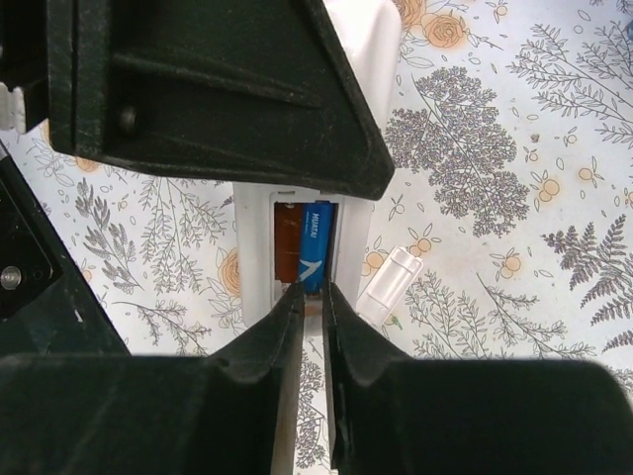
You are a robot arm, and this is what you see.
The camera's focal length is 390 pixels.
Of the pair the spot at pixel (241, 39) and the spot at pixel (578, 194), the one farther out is the spot at pixel (578, 194).
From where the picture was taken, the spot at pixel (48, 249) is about 32.9 centimeters away.
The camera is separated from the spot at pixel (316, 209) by 12.9 centimeters.
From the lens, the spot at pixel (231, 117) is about 9.6 centimeters away.
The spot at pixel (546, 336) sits 25.8 centimeters from the camera.
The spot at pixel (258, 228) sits 13.3 centimeters from the camera.
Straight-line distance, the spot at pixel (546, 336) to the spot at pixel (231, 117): 25.6 centimeters.
